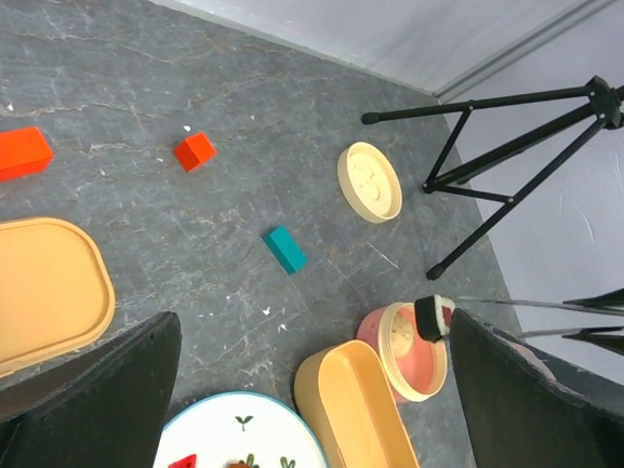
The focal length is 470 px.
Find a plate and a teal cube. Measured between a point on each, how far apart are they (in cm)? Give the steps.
Plate: at (236, 427), depth ≈ 40.0 cm
Teal cube: at (287, 253), depth ≈ 50.3 cm
Gap across the image ≈ 15.5 cm
Depth gap = 50.3 − 40.0 = 10.3 cm
Distance = √(gap across the image² + depth gap²) = √(15.5² + 10.3²) = 18.6 cm
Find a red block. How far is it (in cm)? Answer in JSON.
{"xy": [7, 156], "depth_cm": 32.4}
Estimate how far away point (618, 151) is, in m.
0.801
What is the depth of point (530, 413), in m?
0.091
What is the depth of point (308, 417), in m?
0.446
